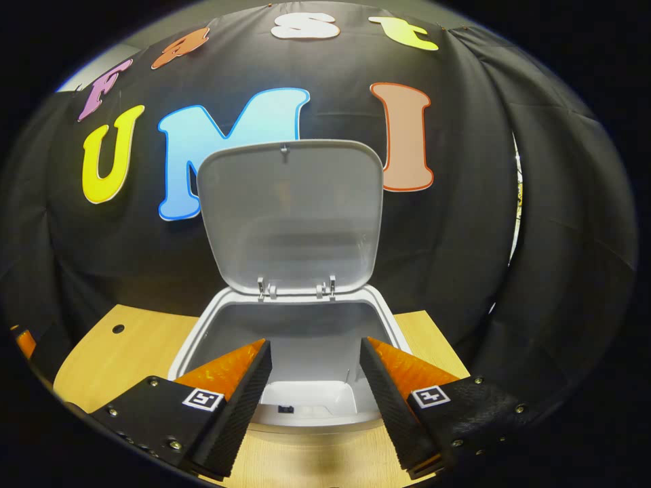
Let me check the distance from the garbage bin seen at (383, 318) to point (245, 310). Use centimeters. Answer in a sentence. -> The estimated distance from point (245, 310) to the garbage bin seen at (383, 318) is 17.2 cm.
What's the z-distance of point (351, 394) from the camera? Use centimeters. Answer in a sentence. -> The distance between the lens and point (351, 394) is 31.7 cm.
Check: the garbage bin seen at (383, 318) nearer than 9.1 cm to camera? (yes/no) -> No
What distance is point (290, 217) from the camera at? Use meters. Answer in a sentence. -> Relative to the camera, point (290, 217) sits at a depth of 0.216 m.
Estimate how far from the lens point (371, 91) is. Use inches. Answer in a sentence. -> Looking through the camera, point (371, 91) is about 13.8 in away.
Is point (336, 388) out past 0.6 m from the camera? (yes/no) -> No
